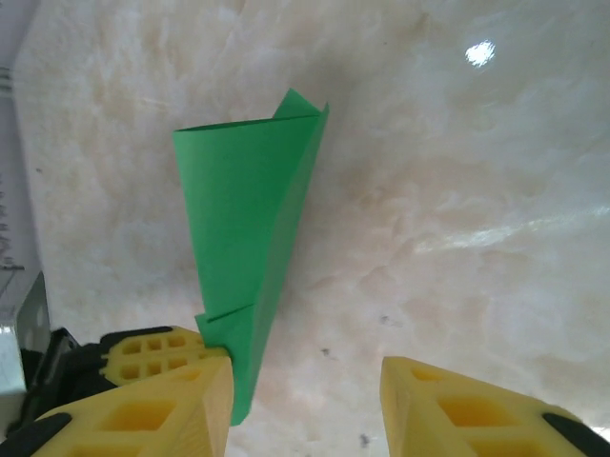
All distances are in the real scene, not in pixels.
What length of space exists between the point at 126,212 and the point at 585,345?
1.337 ft

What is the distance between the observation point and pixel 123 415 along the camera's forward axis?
69 mm

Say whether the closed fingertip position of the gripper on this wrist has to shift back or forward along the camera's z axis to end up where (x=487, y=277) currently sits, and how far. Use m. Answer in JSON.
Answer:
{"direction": "forward", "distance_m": 0.078}

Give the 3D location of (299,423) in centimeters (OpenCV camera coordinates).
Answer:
(-0.4, 13.3, 25.9)

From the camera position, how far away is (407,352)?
20.1 cm

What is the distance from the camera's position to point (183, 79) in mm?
315

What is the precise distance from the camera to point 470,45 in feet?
0.552

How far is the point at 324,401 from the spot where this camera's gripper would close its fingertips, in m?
0.167

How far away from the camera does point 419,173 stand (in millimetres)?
189

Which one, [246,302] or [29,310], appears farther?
[246,302]

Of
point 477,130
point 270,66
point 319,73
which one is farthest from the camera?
point 270,66

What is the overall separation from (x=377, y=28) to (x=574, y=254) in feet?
0.474

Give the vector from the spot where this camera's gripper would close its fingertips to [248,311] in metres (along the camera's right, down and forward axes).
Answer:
(-0.030, 0.005, 0.097)

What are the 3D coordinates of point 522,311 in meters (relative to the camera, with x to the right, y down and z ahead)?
(0.095, 0.035, 0.163)

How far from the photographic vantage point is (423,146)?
18.7cm

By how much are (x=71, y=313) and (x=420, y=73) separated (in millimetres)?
593

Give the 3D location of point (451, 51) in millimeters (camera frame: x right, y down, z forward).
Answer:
(68, -85, 174)

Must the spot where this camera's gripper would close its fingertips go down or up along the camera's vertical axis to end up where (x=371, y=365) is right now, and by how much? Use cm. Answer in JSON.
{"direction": "down", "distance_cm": 4.2}

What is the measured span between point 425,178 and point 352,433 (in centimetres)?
16.0

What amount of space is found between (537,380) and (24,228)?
767 millimetres

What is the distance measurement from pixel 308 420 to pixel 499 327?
147 millimetres

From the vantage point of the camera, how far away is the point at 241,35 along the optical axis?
0.265 m

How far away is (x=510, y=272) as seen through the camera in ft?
0.542

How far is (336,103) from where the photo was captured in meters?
0.218

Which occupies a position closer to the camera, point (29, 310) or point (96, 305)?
point (29, 310)

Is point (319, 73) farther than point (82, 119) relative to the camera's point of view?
No

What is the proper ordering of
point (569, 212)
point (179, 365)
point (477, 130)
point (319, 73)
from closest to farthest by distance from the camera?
point (569, 212) < point (477, 130) < point (179, 365) < point (319, 73)
